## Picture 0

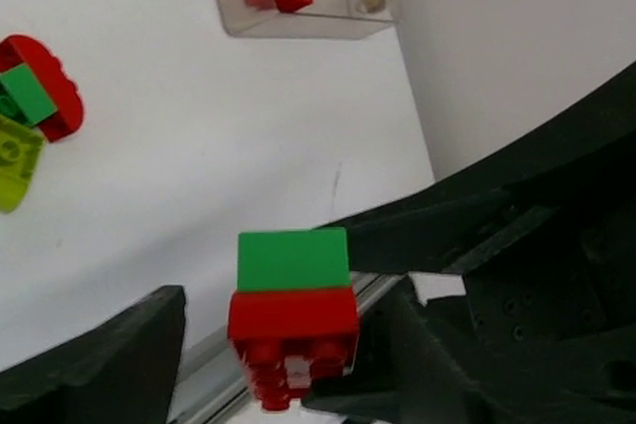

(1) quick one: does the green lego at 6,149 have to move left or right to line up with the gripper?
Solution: right
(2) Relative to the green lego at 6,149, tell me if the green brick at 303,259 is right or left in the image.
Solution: right
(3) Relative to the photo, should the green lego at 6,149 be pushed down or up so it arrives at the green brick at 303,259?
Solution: down
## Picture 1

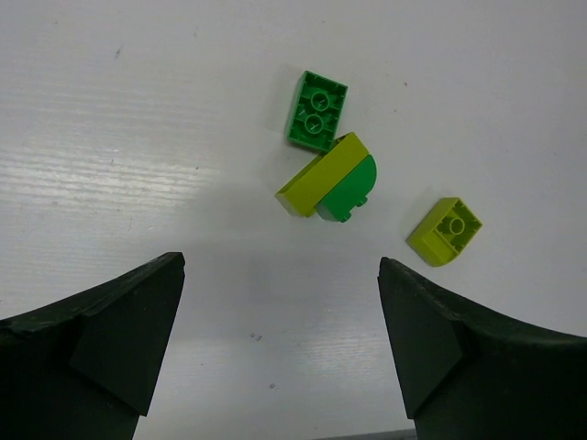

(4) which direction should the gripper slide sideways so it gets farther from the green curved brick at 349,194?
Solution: left
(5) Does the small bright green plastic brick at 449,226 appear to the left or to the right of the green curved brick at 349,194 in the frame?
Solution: right
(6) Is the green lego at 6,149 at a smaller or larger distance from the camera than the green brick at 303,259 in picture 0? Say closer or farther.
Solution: farther
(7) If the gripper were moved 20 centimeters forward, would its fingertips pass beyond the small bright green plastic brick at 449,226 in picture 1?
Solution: Yes.
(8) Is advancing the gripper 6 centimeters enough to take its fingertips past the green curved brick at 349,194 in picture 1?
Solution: No.
